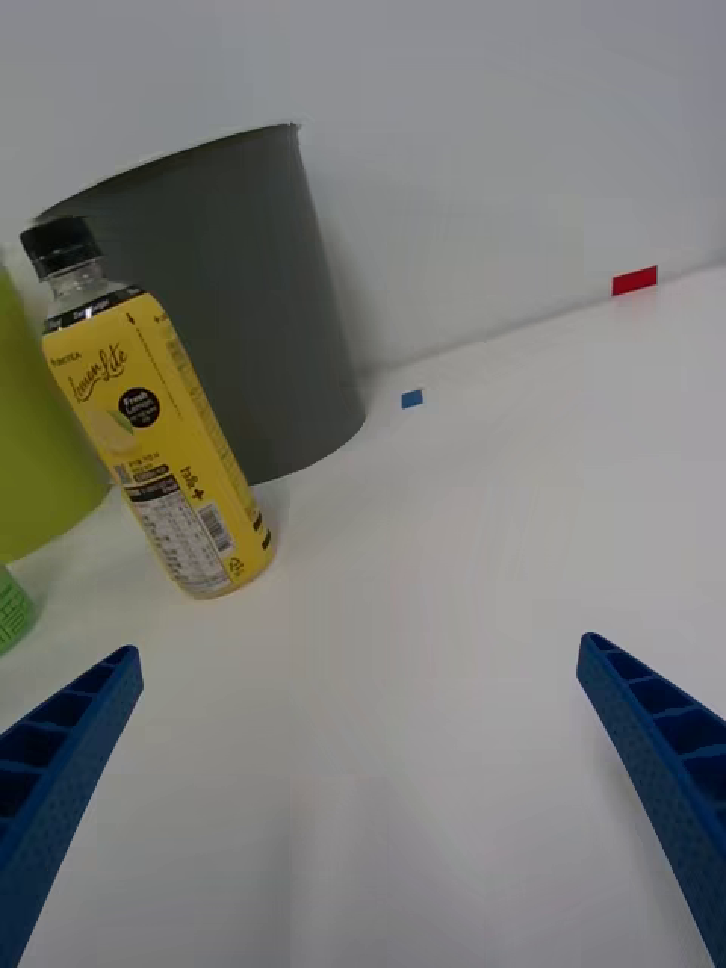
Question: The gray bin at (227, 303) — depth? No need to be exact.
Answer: ~16 in

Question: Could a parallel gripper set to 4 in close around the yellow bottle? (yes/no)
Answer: Yes

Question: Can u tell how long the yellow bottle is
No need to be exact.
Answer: ~8 in

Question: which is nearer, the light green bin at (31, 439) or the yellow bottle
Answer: The yellow bottle

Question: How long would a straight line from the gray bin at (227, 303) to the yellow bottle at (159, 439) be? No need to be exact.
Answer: ~6 in

